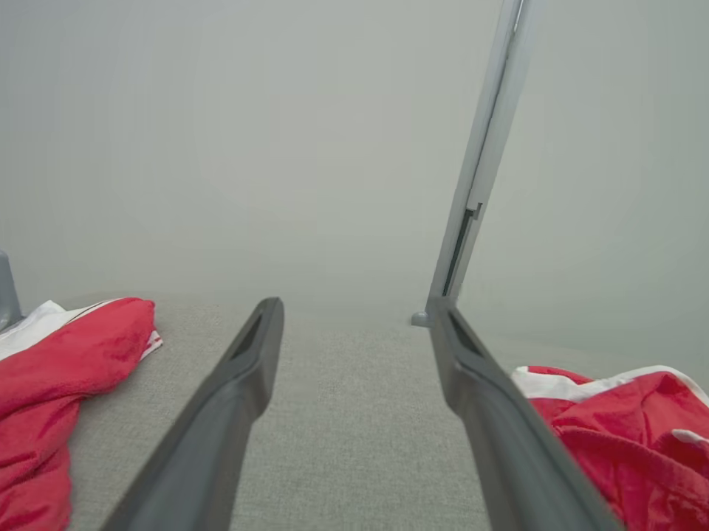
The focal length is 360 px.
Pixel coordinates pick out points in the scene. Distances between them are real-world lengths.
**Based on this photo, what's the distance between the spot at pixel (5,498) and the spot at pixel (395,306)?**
70.8 cm or so.

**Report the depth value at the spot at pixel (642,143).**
66.9 cm.

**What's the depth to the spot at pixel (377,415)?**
Roughly 30.7 cm.

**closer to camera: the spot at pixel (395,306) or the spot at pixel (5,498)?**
The nearer one is the spot at pixel (5,498).

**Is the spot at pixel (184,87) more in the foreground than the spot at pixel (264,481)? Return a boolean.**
False

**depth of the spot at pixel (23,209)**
It's 75.5 cm away.

